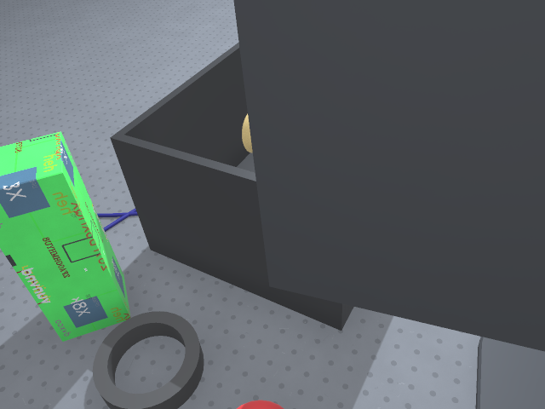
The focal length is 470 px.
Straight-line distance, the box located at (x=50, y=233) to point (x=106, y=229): 21.4 centimeters.
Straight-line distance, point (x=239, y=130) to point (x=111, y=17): 80.7 centimeters.
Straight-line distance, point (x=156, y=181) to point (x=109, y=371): 19.3 centimeters.
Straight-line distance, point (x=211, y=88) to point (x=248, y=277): 24.6 centimeters.
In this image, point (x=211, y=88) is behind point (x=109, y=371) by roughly 14.6 centimeters.
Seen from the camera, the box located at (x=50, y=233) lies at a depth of 40.9 centimeters.
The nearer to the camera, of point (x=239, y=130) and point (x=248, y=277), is point (x=248, y=277).
